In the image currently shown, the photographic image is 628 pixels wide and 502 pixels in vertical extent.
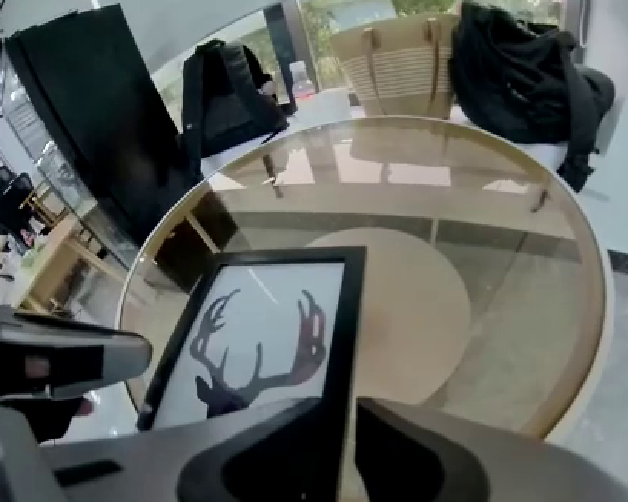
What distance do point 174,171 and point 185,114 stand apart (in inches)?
7.80

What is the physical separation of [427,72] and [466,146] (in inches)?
10.76

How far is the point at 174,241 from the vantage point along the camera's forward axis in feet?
1.24

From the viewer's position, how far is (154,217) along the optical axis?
0.72 metres

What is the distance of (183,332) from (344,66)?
69.9cm

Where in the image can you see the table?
(524, 284)

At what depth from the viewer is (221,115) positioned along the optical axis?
28.22 inches

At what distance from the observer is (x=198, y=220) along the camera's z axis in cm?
42.6

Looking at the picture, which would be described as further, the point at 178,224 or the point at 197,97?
the point at 197,97

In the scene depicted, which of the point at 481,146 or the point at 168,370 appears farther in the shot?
the point at 481,146

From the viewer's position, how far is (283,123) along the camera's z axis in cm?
73.9

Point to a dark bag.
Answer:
[524, 79]

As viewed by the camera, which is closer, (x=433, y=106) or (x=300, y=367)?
(x=300, y=367)

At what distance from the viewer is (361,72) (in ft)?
1.71

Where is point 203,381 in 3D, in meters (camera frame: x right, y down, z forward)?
(-0.073, 0.081, 0.129)

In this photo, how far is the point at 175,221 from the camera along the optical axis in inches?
15.33

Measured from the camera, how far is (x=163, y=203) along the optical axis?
2.456 feet

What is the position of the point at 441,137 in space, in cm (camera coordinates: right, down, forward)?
(23.4, -22.3, 38.5)

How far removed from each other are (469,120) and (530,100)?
19.3 centimetres
